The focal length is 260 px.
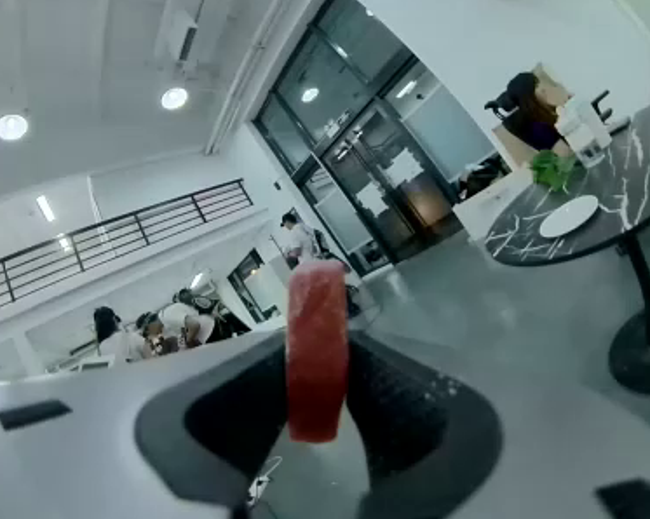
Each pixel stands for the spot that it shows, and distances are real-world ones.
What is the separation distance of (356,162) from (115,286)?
15.373ft

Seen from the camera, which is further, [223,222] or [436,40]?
[223,222]

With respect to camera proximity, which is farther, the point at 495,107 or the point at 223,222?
the point at 223,222

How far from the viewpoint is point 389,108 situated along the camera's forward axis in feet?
11.897

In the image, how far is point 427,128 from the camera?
3459mm

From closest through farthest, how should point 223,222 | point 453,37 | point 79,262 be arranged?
point 453,37 → point 79,262 → point 223,222

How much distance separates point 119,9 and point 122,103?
2063mm

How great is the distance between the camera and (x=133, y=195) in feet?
14.466

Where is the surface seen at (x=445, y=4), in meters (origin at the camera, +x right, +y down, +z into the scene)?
(1.563, -3.049, 2.146)

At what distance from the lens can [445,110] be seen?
3162mm

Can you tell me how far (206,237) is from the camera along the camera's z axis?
4.994 metres

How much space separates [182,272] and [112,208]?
1.923 m

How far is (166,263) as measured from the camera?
440.4 cm

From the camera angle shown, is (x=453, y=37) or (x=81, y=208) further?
(x=81, y=208)

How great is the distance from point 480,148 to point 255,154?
4409 mm

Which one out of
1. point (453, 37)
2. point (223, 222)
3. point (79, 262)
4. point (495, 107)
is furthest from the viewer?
point (223, 222)

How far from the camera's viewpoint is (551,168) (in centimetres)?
72.7

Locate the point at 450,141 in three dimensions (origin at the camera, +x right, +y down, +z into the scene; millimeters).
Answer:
(1844, -1632, 3352)

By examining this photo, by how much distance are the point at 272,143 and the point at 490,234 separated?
5.493 meters

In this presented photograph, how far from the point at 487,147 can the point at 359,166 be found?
6.905 feet

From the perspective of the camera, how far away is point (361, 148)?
4.235m

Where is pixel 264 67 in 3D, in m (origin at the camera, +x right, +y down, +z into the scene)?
(-1.177, -3.648, 4.106)

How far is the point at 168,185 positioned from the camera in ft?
16.152
